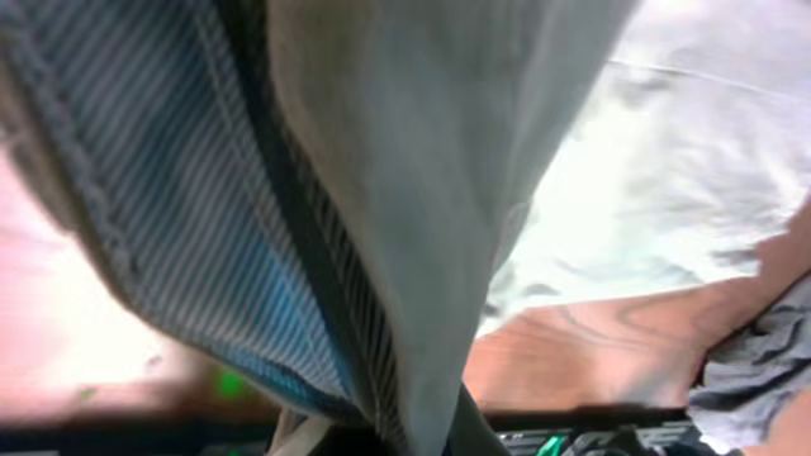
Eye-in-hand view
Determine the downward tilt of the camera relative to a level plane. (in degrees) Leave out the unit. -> 51
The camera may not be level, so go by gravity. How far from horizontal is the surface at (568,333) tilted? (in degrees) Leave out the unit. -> 0
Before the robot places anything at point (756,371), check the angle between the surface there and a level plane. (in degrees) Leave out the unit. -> 16
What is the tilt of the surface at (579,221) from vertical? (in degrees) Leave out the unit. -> 86
